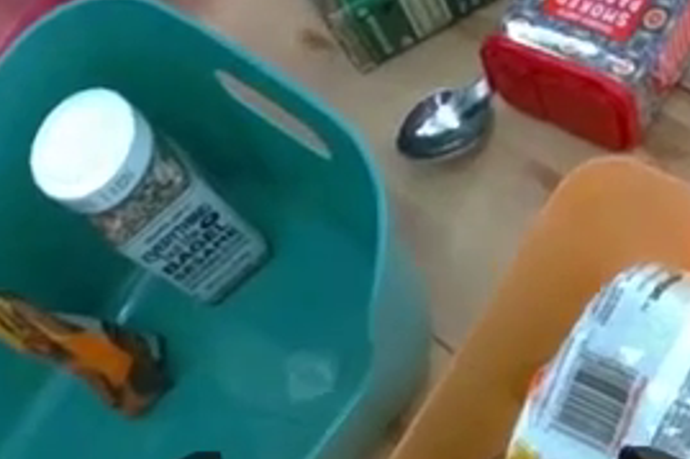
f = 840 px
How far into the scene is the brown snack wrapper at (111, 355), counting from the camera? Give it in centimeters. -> Maybe 33.7 cm.
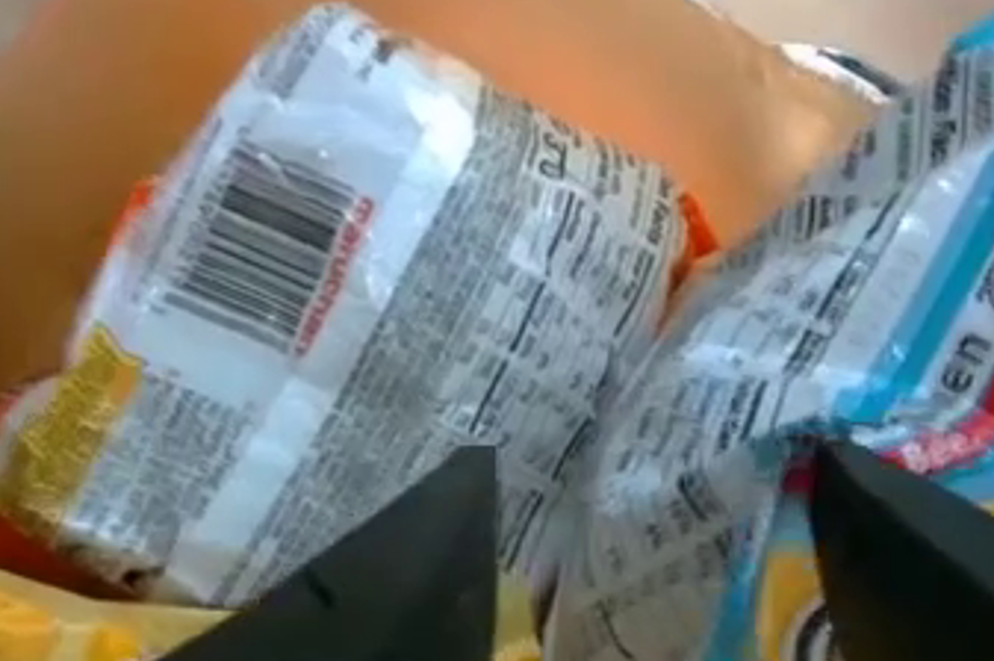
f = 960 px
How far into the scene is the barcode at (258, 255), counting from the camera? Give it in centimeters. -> Maybe 15.8 cm.
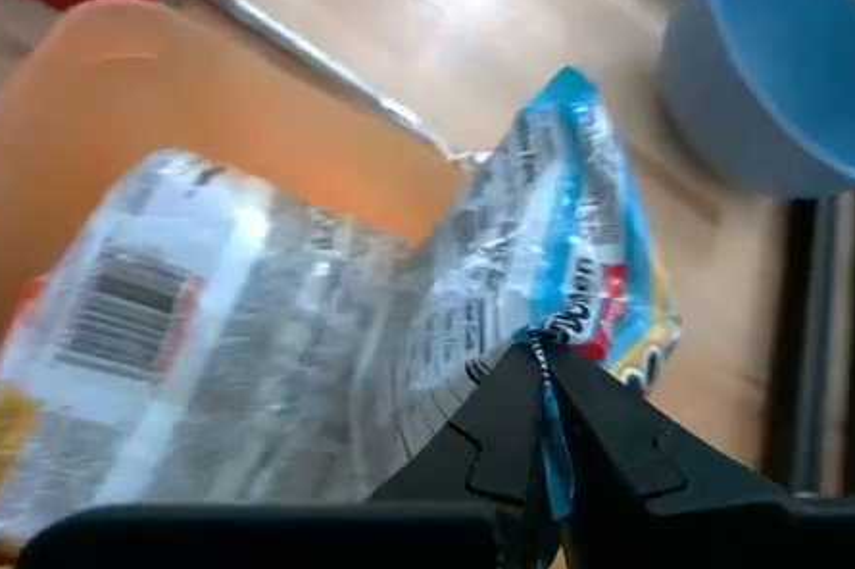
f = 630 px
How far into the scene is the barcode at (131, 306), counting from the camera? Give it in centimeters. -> Maybe 15.5 cm.
